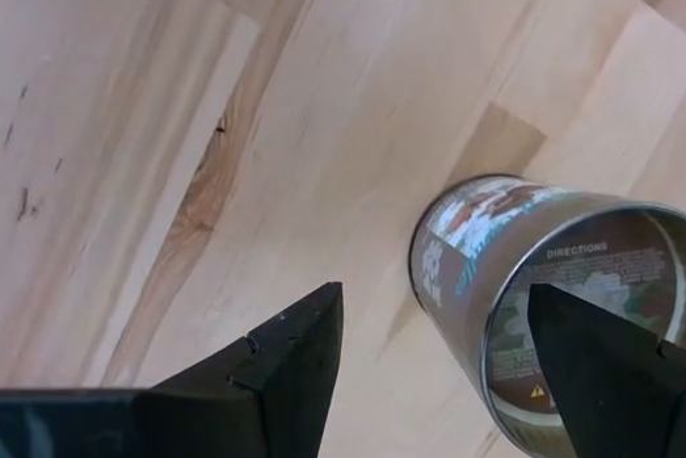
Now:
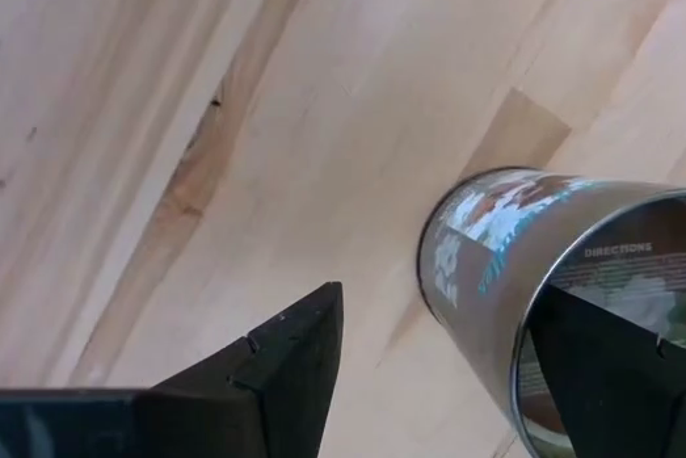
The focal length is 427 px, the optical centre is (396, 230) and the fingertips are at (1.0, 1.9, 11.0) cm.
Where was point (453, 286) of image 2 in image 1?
[436, 287]
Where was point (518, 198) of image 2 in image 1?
[490, 209]
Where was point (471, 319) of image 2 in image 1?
[451, 318]
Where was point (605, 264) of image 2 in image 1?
[566, 263]
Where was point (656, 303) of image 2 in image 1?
[613, 296]
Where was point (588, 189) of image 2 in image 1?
[547, 202]
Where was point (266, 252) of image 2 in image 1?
[274, 258]
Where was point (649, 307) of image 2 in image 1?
[607, 299]
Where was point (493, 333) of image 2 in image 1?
[467, 332]
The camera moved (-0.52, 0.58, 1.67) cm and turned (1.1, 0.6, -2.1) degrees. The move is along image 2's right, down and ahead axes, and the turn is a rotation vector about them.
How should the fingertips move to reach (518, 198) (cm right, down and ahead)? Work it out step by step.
In image 1: (490, 209)
Lens distortion: small
Without the rotation = (490, 209) rotated by (-1.1, -0.6, 2.1) degrees = (486, 221)
Disparity in x = 486 − 518 = -32 px
Pixels from centre = 486 − 396 = 90 px
Depth = (focal length × move right − pixels from centre × move ahead) ÷ disparity = (427 × (-0.52) − 90 × 1.67) ÷ (-32) = (-222.04 − 150.3) ÷ (-32) = -372.34 ÷ (-32) = 11.6 cm
Right of the camera = (x − centre x) × depth ÷ focal length = (518 − 396) × 11.6 ÷ 427 = 3.3 cm
Down from the camera = (y − centre y) × depth ÷ focal length = (198 − 230) × 11.6 ÷ 427 = -0.9 cm
Offset = (right, down, depth) − fingertips = (3.3, -0.9, 11.6) − (1.0, 1.9, 11.0) = (2.3, -2.8, 0.6) cm
Would closing now pinch that exact spot? no
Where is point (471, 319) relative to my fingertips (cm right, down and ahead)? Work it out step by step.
In image 1: (451, 318)
Lens distortion: small
Without the rotation = (451, 318) rotated by (-1.1, -0.6, 2.1) degrees = (443, 328)
Disparity in x = 443 − 471 = -28 px
Pixels from centre = 443 − 396 = 47 px
Depth = (focal length × move right − pixels from centre × move ahead) ÷ disparity = (427 × (-0.52) − 47 × 1.67) ÷ (-28) = (-222.04 − 78.49) ÷ (-28) = -300.53 ÷ (-28) = 10.7 cm
Right of the camera = (x − centre x) × depth ÷ focal length = (471 − 396) × 10.7 ÷ 427 = 1.9 cm
Down from the camera = (y − centre y) × depth ÷ focal length = (319 − 230) × 10.7 ÷ 427 = 2.2 cm
Offset = (right, down, depth) − fingertips = (1.9, 2.2, 10.7) − (1.0, 1.9, 11.0) = (0.9, 0.3, -0.3) cm
Would closing now pinch that exact spot? yes
